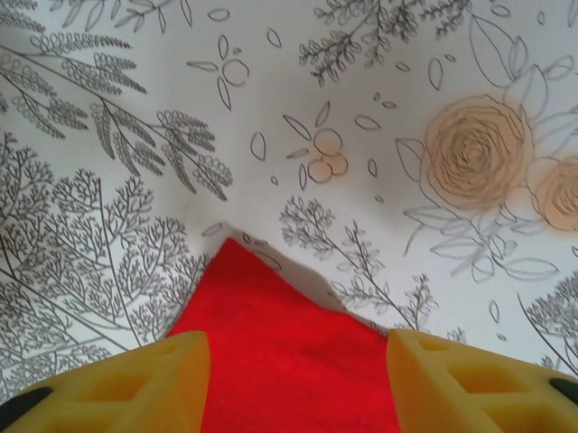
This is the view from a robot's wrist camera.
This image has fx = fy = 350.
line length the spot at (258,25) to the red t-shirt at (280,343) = 107 millimetres
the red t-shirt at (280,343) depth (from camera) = 126 millimetres
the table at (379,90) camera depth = 116 millimetres
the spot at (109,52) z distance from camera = 108 millimetres
